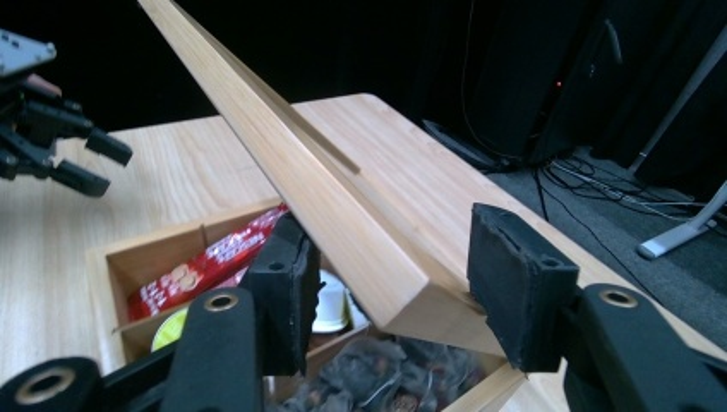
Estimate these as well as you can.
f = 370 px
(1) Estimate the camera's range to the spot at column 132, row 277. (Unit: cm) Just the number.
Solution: 28.8
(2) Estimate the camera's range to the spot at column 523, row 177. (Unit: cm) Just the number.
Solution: 176.7
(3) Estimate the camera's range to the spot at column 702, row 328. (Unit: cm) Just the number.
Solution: 119.8
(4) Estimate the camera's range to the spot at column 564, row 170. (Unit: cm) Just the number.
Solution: 185.4
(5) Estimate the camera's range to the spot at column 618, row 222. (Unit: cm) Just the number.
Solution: 158.9
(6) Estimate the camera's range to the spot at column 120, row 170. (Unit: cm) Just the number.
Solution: 45.5
